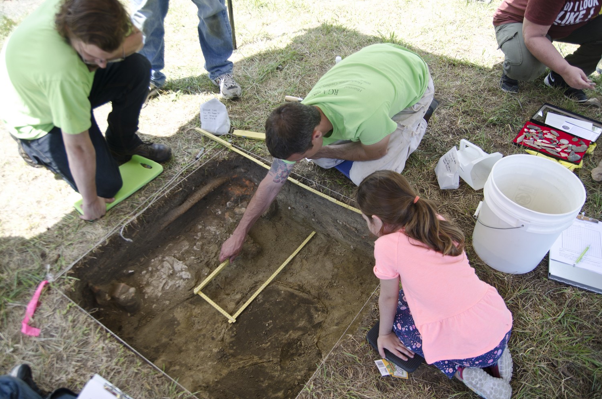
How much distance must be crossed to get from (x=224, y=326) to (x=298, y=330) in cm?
45

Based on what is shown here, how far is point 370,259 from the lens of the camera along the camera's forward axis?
8.21ft

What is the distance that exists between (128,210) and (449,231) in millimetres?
1932

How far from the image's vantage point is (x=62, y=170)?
2.18 metres

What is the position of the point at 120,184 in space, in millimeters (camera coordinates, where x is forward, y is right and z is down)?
(2383, -1172, -94)

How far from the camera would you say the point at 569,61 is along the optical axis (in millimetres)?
3343

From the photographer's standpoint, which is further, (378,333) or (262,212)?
(262,212)

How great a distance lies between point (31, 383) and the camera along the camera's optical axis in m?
1.68

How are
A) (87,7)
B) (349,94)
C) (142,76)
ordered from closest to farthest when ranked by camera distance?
(87,7) < (349,94) < (142,76)

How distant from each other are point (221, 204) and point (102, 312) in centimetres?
105

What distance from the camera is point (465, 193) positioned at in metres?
2.56

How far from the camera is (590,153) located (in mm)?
2808

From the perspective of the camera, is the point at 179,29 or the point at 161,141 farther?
the point at 179,29

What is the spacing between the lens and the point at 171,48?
12.8 ft

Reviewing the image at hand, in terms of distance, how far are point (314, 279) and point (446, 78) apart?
2.32m

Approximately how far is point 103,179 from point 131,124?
438 mm

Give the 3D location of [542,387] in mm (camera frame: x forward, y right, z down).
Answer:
(1751, 1128, 878)

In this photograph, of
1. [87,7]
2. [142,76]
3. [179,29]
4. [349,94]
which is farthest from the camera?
[179,29]

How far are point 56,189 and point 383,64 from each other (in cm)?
231

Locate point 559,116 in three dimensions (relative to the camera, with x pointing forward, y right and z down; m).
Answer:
(2.96, 2.05, -0.65)

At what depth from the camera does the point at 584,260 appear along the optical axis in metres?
2.16

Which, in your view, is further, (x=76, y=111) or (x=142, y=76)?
(x=142, y=76)

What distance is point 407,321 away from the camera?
69.4 inches
